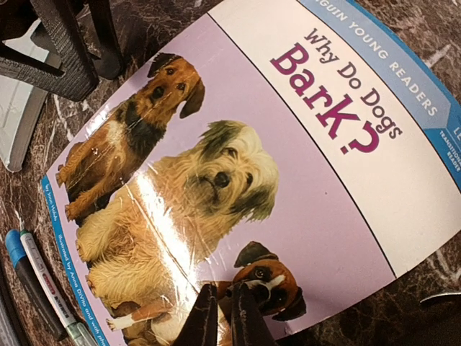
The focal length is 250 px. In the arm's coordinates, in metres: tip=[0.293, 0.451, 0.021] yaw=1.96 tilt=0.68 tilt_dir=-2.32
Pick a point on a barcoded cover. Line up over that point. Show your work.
Barcoded cover: pixel (277, 155)
Where the gripper would land: (224, 298)
Gap right in the image ≈ 0.023 m
Gap up in the image ≈ 0.059 m
Image right, in the arm's axes = (cos(yaw), sin(yaw)) = (cos(1.96), sin(1.96)) = (-0.379, 0.925)
Image up, in the arm's axes = (-sin(yaw), cos(yaw)) = (-0.925, -0.379)
Move = gap right × image right + gap up × image up = 0.023 × (-0.379, 0.925) + 0.059 × (-0.925, -0.379) = (-0.063, -0.001) m
New position = tip + move = (0.293, 0.451) + (-0.063, -0.001) = (0.230, 0.450) m
Length of the move = √((-0.063)² + (-0.001)²) = 0.063 m
Lined up before the move (within 0.02 m)? 0.063 ≥ 0.02, so no
